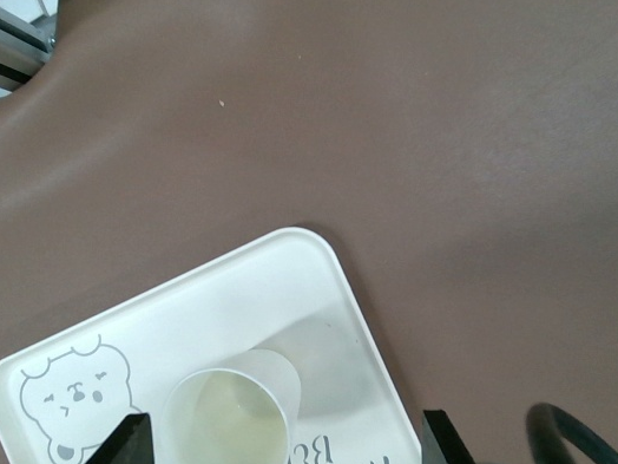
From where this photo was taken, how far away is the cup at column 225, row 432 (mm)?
297 mm
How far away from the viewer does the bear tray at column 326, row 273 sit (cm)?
32 cm
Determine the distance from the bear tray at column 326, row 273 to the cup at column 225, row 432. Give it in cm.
13 cm
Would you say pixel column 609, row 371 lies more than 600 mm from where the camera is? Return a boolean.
false
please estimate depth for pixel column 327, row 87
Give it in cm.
32 cm
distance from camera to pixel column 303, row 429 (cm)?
33 cm
